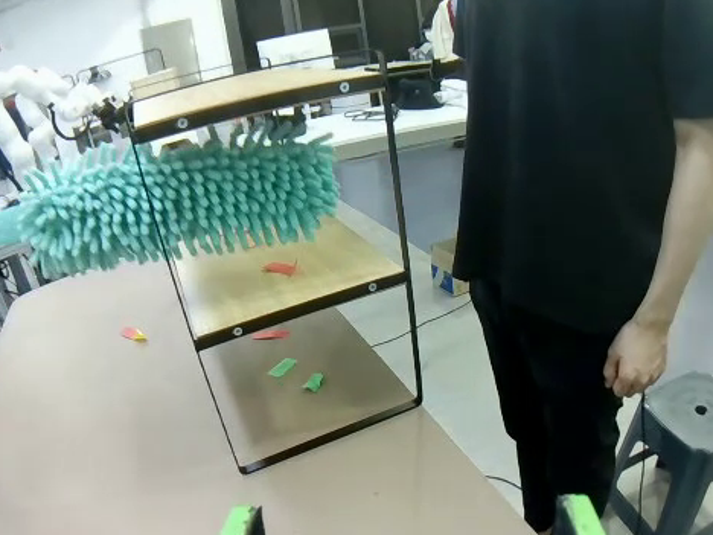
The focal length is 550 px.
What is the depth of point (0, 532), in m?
0.482
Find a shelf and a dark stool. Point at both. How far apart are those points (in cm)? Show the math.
Shelf: pixel (293, 281), depth ≈ 52.2 cm
Dark stool: pixel (693, 427), depth ≈ 103.7 cm
Offset in the image plane ≈ 78.8 cm
Depth offset = 103.7 − 52.2 = 51.5 cm
Straight-line distance = √(offset in the image plane² + depth offset²) = √(78.8² + 51.5²) = 94.1 cm
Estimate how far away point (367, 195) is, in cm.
400.0
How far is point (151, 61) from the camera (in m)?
5.463
